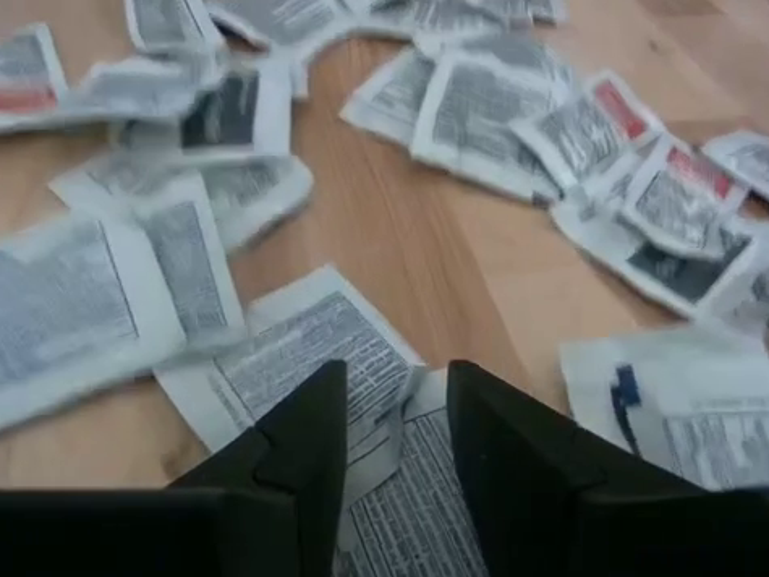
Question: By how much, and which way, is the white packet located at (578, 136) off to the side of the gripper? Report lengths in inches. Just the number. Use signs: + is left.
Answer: -2.4

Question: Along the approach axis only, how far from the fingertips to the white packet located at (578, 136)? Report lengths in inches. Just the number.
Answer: 3.0

